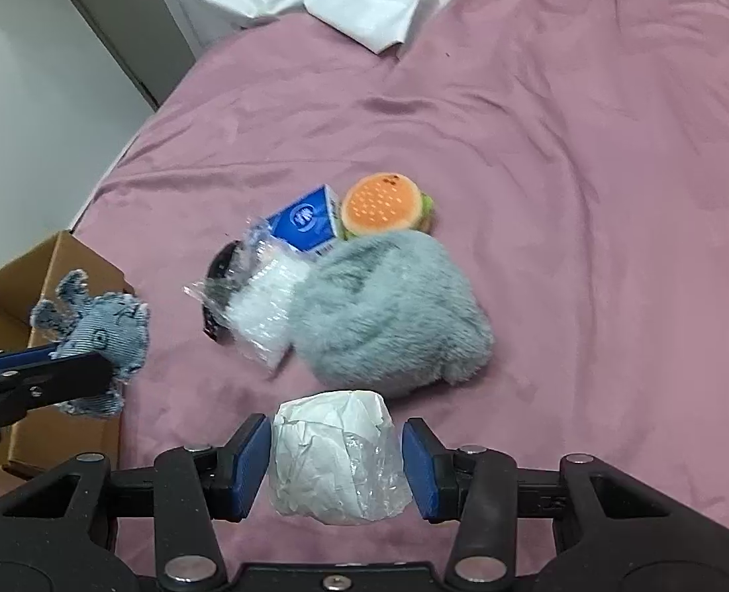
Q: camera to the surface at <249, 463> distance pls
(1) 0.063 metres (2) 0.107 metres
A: (2) 0.107 metres
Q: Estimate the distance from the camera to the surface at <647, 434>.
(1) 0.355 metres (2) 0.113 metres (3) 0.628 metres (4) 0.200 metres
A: (4) 0.200 metres
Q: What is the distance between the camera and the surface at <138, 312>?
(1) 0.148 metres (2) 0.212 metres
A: (2) 0.212 metres
